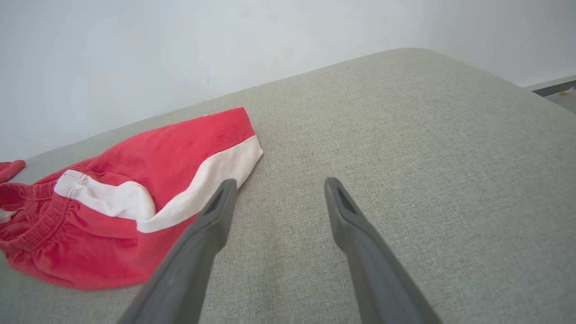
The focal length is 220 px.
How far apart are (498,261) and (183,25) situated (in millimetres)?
647

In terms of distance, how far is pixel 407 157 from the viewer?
200mm

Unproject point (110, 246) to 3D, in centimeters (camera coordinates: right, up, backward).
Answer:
(-15.0, -5.7, -17.8)

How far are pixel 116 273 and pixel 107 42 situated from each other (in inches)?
22.51

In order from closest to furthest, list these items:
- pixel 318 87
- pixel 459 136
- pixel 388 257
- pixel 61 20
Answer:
pixel 388 257, pixel 459 136, pixel 318 87, pixel 61 20

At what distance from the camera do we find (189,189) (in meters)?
0.174

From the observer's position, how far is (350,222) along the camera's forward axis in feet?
0.273

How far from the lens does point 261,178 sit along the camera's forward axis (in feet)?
0.718

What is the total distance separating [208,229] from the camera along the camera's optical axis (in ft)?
0.267

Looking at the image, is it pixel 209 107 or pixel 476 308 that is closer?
pixel 476 308

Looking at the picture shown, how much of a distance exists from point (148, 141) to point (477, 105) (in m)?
0.350

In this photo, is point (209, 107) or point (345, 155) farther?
point (209, 107)

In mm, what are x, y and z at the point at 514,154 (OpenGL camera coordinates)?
(193, 21, -181)

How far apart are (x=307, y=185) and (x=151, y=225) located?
5.10 inches

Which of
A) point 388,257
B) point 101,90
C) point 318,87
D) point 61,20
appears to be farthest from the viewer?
point 101,90

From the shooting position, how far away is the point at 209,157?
0.189 m

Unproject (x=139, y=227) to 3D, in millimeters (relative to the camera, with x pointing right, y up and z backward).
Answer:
(-110, -36, -158)

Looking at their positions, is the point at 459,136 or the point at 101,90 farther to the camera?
the point at 101,90

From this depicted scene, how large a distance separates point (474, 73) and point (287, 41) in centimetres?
39.6

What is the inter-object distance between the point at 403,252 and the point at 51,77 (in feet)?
2.703

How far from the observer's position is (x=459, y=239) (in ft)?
0.482

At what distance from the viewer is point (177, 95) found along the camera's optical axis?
22.67 inches

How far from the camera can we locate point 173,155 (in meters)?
0.199
